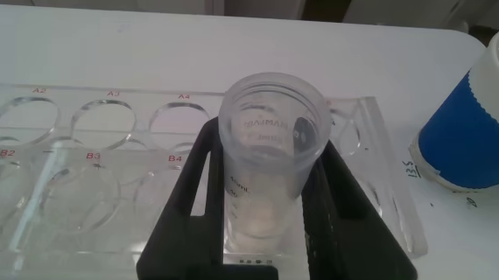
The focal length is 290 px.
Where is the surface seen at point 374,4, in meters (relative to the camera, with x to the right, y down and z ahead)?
(0.529, -0.574, 1.222)

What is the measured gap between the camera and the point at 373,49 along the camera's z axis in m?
0.284

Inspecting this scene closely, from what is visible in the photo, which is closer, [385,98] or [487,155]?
[487,155]

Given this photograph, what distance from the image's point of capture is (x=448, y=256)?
183 mm

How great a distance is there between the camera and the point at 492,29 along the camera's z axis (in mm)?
1459

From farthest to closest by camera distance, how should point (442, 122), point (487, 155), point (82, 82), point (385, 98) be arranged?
point (385, 98) → point (82, 82) → point (442, 122) → point (487, 155)

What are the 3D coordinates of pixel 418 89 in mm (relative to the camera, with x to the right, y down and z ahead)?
(152, -45, 261)

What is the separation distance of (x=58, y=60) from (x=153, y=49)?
7.9cm

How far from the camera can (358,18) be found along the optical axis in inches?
50.68

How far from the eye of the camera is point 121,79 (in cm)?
22.9

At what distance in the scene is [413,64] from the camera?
0.279 meters

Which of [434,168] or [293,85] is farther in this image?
[434,168]

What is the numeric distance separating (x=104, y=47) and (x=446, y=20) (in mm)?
1403

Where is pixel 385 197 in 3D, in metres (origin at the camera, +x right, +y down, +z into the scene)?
(0.094, 0.040, 0.200)

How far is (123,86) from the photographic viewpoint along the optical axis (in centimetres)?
22.5

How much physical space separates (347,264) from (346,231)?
11 mm

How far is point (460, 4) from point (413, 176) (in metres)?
1.287

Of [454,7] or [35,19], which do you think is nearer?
[35,19]

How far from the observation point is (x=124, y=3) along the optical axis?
3.327ft

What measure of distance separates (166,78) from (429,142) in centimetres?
20.9

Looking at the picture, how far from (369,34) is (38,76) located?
0.309m

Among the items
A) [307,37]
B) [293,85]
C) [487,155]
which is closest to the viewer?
[293,85]

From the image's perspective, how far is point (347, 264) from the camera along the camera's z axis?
0.223ft
